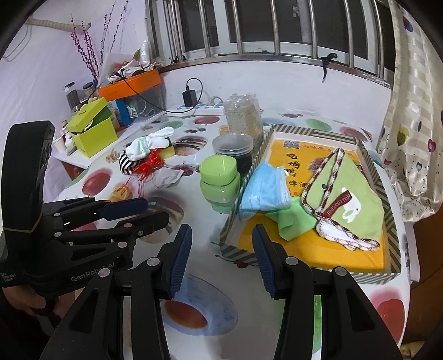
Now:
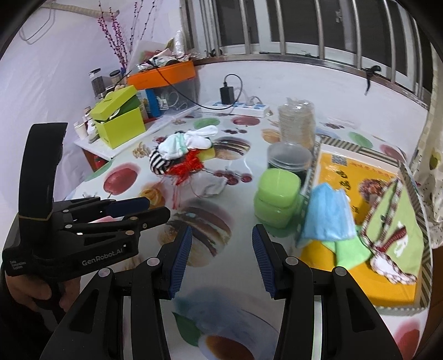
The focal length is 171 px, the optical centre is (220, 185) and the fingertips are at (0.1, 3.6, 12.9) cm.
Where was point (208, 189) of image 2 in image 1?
[166, 180]
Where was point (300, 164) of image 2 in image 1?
[242, 149]
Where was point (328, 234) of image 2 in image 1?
[262, 203]
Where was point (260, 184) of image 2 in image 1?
[201, 168]
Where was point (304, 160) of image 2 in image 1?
[245, 145]
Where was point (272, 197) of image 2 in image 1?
[213, 178]
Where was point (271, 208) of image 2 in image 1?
[213, 188]
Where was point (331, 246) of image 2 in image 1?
[273, 216]
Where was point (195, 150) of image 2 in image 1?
[156, 150]
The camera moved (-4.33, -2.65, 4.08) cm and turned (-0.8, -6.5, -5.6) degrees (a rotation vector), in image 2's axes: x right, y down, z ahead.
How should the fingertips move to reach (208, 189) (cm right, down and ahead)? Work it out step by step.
Match in image 1: (166, 180)
Lens distortion: small
Without the rotation = (166, 180) rotated by (0.8, 6.5, 5.6) degrees = (187, 174)
Disparity in x = 187 - 208 = -21 px
Pixels from centre = 187 - 220 = -33 px
Depth = (focal length · move right - pixels from centre · move ahead) / disparity = (171 · (-4.33) - (-33) · 4.08) / (-21) = (-740.43 - (-134.64)) / (-21) = -605.79 / (-21) = 28.8 cm
Right of the camera ≈ -2.0 cm
Down from the camera ≈ 0.5 cm
From the fingertips = (right, down, depth) - fingertips = (-2.0, 0.5, 28.8) - (0.1, 3.6, 12.9) = (-2.1, -3.1, 15.9) cm
Between the fingers? no
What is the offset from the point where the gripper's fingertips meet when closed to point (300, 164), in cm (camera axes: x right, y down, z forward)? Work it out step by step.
Match in image 1: (242, 149)
Lens distortion: too large to triangulate
Depth ≈ 21.5 cm
Right of the camera ≈ 11.0 cm
Down from the camera ≈ -3.0 cm
From the fingertips = (right, down, depth) - fingertips = (11.0, -3.0, 21.5) - (0.1, 3.6, 12.9) = (10.9, -6.6, 8.6) cm
Between the fingers? no
